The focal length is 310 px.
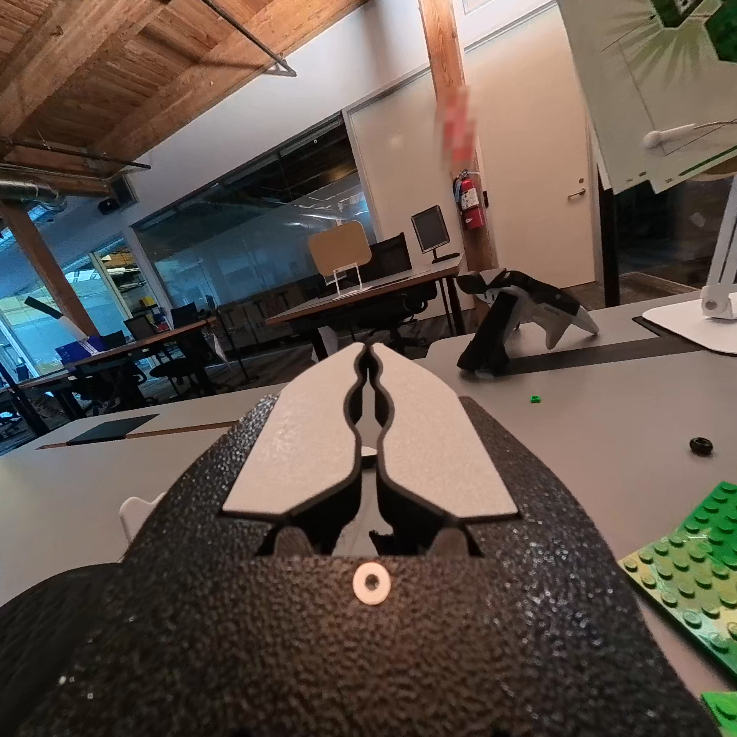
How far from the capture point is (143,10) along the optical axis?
2309 mm

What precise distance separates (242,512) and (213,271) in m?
5.383

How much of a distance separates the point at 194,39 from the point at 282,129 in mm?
1059

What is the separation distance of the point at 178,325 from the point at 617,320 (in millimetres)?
3899

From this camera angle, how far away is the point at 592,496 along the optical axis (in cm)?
18.6

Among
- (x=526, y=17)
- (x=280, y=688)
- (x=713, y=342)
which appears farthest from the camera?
(x=526, y=17)

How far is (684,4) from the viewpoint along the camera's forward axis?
218 millimetres

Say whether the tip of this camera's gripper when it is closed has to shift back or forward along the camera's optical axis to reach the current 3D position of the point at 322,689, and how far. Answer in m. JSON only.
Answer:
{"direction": "back", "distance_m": 0.104}

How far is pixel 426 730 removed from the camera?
37 millimetres

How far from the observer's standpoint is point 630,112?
0.236 metres

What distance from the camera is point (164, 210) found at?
4450 millimetres

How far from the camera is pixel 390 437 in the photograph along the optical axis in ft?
0.267

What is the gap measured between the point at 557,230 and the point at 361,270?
7.021 ft

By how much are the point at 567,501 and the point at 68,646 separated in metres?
0.287

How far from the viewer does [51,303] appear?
4.598m

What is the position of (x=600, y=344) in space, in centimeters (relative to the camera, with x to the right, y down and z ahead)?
(27.1, -2.7, 36.0)

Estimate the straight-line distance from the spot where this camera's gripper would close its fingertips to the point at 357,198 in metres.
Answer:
4.085

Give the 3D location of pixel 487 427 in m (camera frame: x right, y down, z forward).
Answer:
(0.033, 0.016, 0.085)

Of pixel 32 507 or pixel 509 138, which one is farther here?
pixel 509 138

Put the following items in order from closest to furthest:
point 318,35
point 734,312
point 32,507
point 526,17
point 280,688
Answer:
point 280,688
point 734,312
point 32,507
point 526,17
point 318,35

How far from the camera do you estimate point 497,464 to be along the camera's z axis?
0.245 feet

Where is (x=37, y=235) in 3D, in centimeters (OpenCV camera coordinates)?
(-395.7, -159.4, 369.6)

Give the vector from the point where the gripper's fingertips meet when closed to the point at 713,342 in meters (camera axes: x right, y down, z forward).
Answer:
(0.324, -0.016, 0.147)

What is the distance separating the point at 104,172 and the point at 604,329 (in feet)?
20.338

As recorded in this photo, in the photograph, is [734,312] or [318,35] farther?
[318,35]

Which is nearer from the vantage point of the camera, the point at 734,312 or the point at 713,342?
the point at 713,342

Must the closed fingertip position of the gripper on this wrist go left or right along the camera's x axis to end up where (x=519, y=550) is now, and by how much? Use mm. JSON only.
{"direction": "right", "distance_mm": 28}
